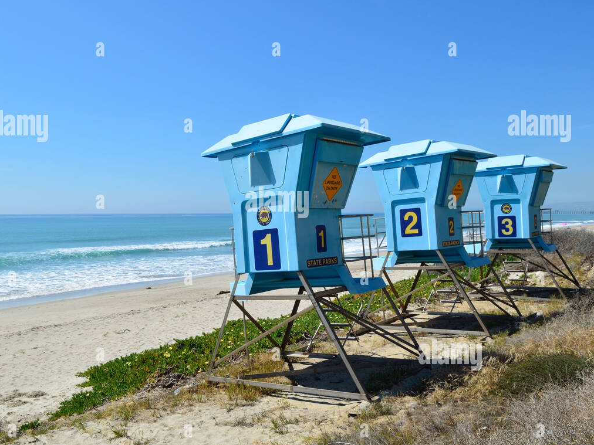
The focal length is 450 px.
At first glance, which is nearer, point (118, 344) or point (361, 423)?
point (361, 423)

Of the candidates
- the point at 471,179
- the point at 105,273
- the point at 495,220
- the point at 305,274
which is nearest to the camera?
the point at 305,274

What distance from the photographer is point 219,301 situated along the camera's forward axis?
1976 cm

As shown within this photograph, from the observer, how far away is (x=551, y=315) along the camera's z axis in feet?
38.6

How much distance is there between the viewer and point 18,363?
35.7ft

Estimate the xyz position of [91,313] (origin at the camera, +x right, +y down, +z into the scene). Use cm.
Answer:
(-835, 372, 1789)

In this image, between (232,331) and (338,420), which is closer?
(338,420)

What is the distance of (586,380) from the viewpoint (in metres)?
5.33

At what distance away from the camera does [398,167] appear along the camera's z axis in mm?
10538

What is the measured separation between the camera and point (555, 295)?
47.8 ft

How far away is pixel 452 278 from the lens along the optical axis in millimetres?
10313

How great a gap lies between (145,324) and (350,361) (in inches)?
346

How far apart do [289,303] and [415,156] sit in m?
8.97

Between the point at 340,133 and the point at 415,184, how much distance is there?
4.15 metres

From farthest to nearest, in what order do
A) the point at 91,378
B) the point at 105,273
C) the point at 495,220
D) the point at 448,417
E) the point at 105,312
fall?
the point at 105,273 → the point at 105,312 → the point at 495,220 → the point at 91,378 → the point at 448,417

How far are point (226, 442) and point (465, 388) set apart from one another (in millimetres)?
3438

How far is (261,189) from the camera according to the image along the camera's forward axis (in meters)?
7.02

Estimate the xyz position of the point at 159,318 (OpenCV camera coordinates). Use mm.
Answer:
(-5053, 3521, 16309)

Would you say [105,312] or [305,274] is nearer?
[305,274]

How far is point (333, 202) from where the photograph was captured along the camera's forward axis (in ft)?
24.0

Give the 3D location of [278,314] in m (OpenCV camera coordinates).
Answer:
(-0.64, 3.15, 15.31)

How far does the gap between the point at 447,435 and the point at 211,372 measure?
4.42 meters

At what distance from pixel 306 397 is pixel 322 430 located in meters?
1.46
